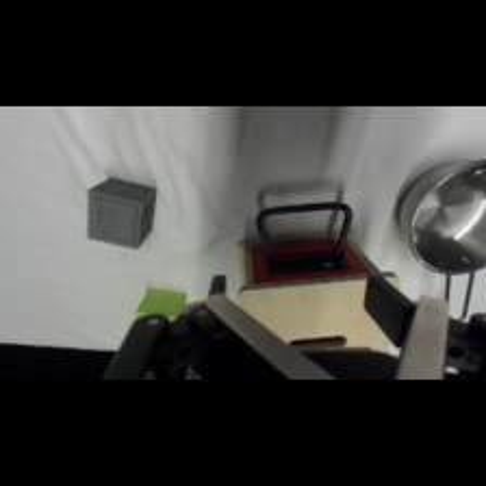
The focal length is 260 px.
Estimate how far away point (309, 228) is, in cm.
34.5
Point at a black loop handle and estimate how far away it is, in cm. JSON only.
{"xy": [322, 207], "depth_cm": 28.5}
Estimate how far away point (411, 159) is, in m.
0.308
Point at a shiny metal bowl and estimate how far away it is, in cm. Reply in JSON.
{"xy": [443, 215], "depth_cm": 33.5}
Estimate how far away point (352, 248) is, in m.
0.321
